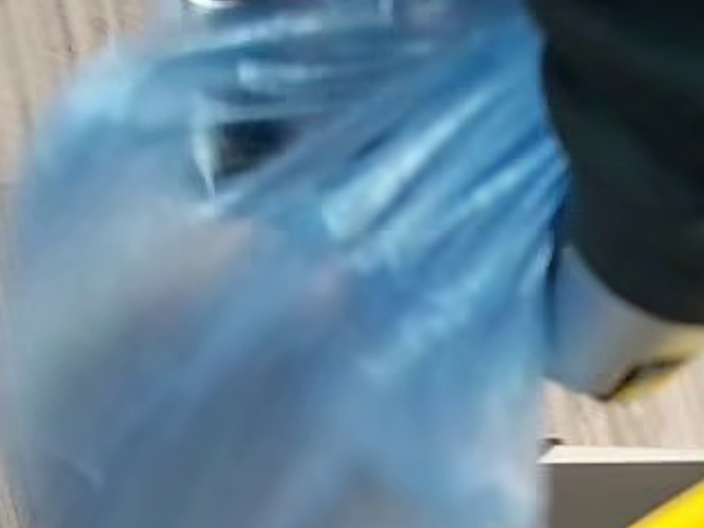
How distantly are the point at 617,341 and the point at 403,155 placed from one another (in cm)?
3.7

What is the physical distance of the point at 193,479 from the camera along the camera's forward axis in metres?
0.105

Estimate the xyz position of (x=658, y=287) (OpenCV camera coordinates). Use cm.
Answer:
(3.3, 0.3, 7.2)

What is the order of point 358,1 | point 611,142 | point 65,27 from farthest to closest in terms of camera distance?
point 65,27, point 358,1, point 611,142

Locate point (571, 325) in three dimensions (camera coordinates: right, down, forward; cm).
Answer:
(2.9, 0.8, 9.1)

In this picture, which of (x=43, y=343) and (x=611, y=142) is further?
(x=43, y=343)

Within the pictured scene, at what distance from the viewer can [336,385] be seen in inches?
3.82

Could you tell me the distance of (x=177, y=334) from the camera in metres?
0.098

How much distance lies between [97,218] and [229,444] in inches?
1.36

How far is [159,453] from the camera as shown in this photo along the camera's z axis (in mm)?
105

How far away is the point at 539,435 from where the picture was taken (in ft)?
0.334

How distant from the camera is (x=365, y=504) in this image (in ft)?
0.341

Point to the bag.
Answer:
(276, 374)

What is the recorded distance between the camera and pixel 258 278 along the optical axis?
0.301ft

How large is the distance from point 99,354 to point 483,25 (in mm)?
67

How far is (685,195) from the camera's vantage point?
0.059 m

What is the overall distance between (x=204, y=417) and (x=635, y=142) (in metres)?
0.068
